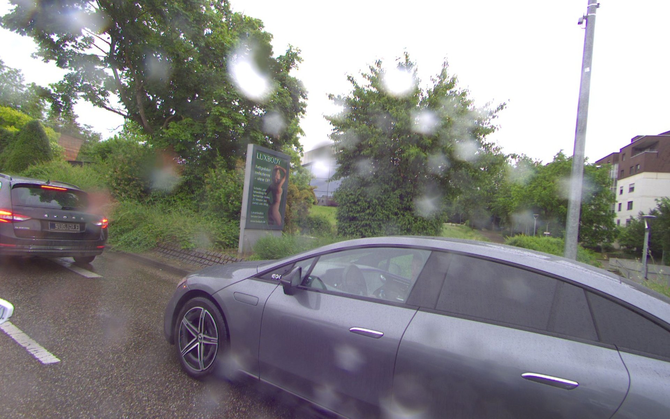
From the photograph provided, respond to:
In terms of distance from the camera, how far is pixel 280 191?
29.7ft

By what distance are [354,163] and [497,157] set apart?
3.11 meters

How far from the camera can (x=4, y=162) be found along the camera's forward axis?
69.1ft

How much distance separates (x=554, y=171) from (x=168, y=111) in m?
40.9

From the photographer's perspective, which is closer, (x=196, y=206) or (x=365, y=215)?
(x=365, y=215)

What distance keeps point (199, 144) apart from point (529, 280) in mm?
10628

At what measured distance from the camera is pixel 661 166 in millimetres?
50369

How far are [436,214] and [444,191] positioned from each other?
1.81ft

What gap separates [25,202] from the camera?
5336mm

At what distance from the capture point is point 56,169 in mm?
18501

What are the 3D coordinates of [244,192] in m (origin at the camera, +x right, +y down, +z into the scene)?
(-2.70, -0.74, 10.05)

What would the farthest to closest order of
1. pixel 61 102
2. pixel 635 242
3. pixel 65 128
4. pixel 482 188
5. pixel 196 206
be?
1. pixel 65 128
2. pixel 635 242
3. pixel 61 102
4. pixel 196 206
5. pixel 482 188

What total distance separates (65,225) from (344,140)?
17.1 feet

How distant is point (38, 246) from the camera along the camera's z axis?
5432 mm

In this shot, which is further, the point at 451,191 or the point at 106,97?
the point at 106,97

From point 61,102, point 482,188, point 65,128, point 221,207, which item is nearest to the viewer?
point 482,188

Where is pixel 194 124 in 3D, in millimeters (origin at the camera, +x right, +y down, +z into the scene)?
(-4475, -2853, 10833)

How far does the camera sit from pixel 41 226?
213 inches

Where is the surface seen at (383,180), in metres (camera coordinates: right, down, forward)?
(1.02, -0.80, 7.45)

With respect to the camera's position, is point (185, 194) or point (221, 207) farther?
point (185, 194)

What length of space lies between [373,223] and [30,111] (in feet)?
182

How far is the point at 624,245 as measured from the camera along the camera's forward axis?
165 feet

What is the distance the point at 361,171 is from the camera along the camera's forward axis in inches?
315
